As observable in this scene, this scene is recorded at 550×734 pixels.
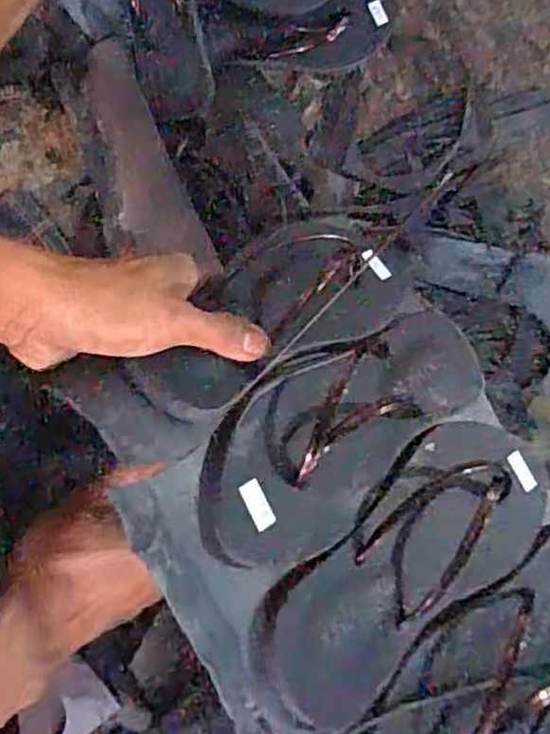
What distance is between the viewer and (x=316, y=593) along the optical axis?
39.8cm

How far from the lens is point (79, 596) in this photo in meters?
0.401

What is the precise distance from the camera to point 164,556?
36.6 centimetres

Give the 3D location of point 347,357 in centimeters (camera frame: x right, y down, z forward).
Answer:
(4.4, -1.1, 44.5)

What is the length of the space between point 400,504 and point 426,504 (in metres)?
0.018

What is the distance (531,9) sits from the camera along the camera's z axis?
0.676m

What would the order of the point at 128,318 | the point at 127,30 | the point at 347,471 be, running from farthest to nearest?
the point at 127,30 → the point at 347,471 → the point at 128,318

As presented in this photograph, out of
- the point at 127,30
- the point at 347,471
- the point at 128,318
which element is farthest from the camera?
the point at 127,30

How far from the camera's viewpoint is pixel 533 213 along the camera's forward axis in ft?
2.119

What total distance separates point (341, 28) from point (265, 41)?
0.253 feet

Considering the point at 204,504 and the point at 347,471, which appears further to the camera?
the point at 347,471

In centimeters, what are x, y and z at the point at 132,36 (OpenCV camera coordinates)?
(-13.8, -32.1, 61.0)

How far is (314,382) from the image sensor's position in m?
0.421

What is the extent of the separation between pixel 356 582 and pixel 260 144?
1.340 feet

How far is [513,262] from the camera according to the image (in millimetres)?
637

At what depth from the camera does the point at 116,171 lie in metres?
0.632

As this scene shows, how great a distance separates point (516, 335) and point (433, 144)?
0.635 ft

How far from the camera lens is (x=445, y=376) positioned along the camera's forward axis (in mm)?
483

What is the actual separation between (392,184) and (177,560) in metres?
0.416

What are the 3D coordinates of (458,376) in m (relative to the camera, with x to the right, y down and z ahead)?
(0.123, 0.000, 0.491)

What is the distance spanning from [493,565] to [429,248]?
28.4 centimetres

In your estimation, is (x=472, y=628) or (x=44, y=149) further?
(x=44, y=149)
